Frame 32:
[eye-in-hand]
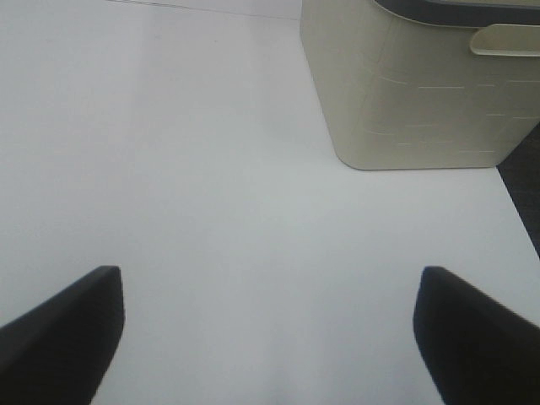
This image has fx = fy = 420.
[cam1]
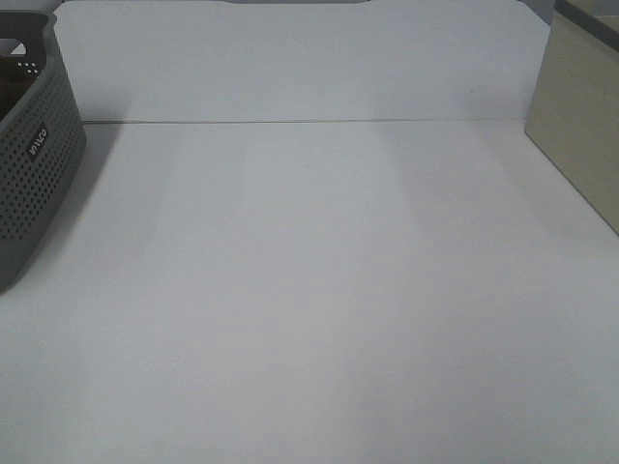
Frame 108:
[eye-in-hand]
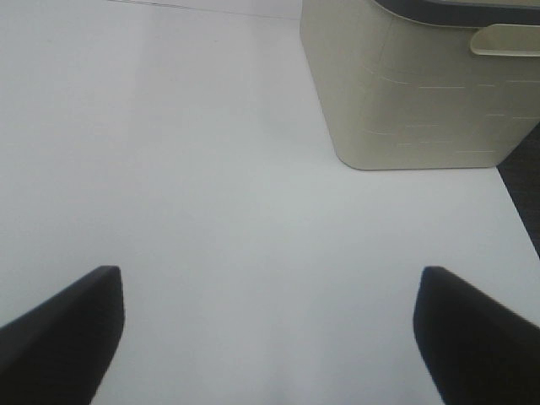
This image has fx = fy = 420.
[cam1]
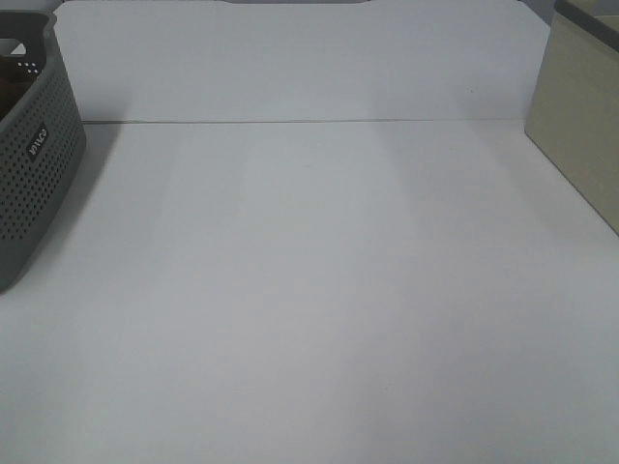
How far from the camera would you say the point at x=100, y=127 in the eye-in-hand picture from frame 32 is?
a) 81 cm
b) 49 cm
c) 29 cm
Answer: b)
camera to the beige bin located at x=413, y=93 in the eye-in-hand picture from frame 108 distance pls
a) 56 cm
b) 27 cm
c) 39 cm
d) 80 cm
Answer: c)
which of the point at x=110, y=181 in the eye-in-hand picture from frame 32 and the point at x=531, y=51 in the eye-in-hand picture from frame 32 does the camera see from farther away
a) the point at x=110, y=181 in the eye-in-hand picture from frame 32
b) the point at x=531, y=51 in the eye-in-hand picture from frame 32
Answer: a)
